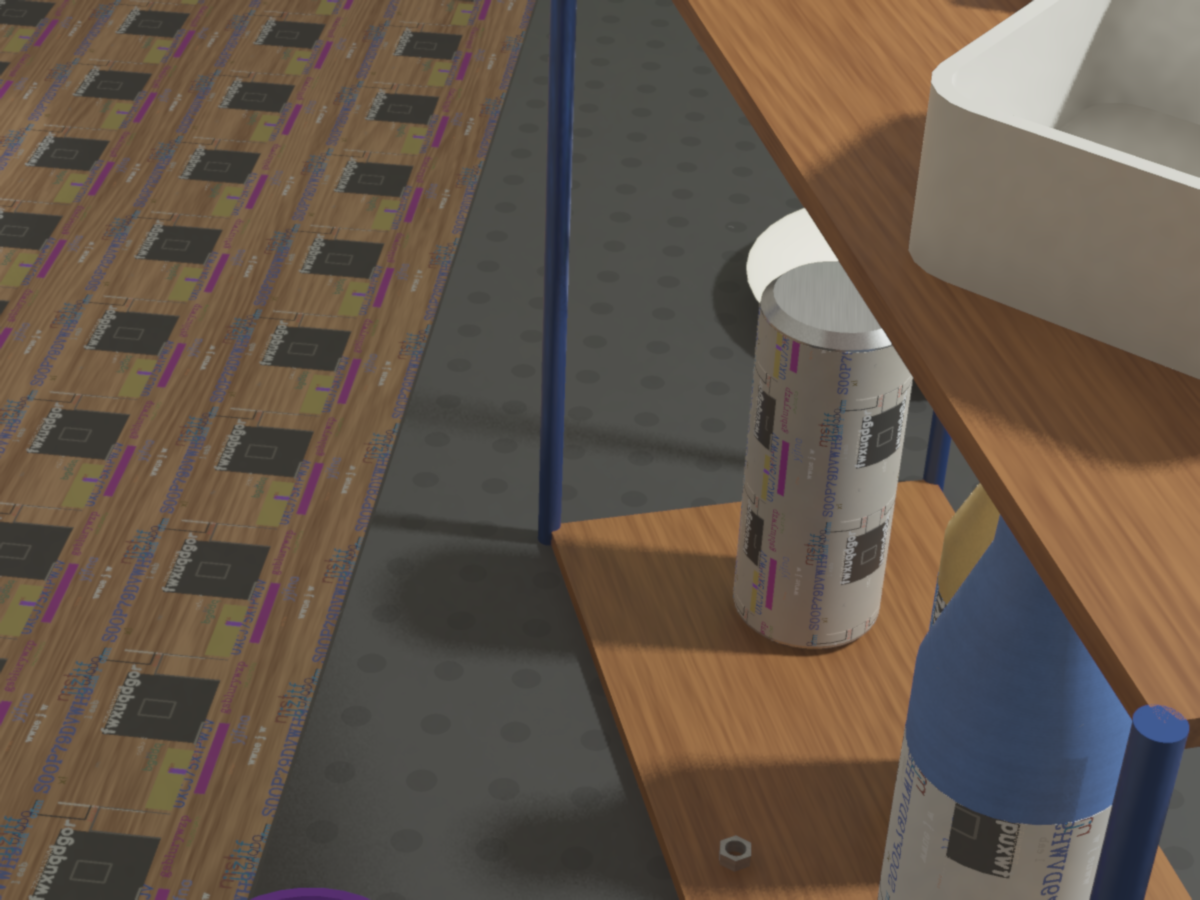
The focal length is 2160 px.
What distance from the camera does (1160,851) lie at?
2.287 ft

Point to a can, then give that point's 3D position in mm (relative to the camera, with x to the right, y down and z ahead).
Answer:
(818, 462), at (73, 4, 719)

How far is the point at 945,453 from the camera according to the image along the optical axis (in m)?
0.847

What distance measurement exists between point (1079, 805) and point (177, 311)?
6.096ft

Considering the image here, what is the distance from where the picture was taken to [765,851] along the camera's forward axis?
2.267ft

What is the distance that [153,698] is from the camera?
1808mm

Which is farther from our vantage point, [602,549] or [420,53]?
[420,53]

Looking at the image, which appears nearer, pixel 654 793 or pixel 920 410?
pixel 654 793

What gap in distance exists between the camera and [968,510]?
2.082ft

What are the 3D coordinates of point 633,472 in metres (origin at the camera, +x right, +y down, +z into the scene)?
(0.013, 0.009, 0.866)

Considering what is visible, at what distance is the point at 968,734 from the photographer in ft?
1.760

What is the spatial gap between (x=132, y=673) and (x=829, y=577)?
46.97 inches

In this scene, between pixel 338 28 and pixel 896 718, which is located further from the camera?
pixel 338 28

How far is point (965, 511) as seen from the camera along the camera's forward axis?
636mm

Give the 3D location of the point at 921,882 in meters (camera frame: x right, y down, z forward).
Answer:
(0.085, 0.115, 0.574)

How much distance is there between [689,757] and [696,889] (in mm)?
59

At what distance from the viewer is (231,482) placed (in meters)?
2.055
